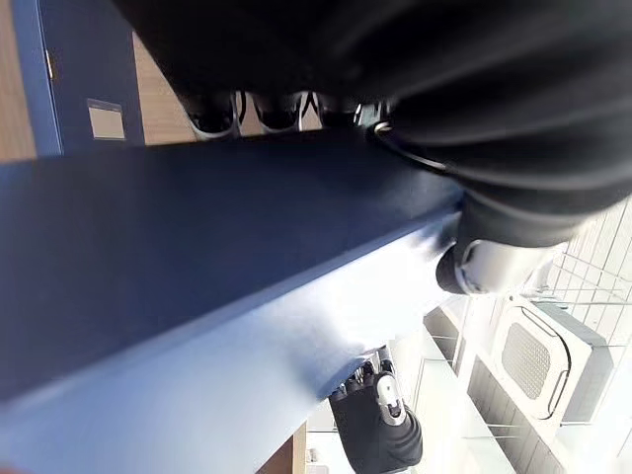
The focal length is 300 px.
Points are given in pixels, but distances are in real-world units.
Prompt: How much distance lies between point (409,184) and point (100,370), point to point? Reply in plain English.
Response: That's roughly 79 millimetres.

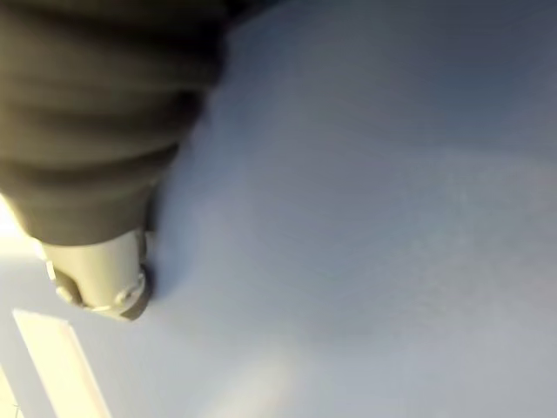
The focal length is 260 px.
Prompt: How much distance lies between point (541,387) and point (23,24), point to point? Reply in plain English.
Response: That's roughly 279 millimetres.

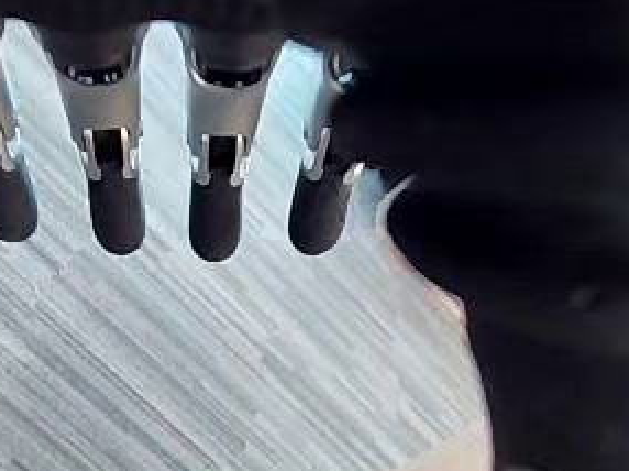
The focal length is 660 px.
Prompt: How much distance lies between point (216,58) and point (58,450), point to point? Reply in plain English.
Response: That's roughly 888 millimetres.

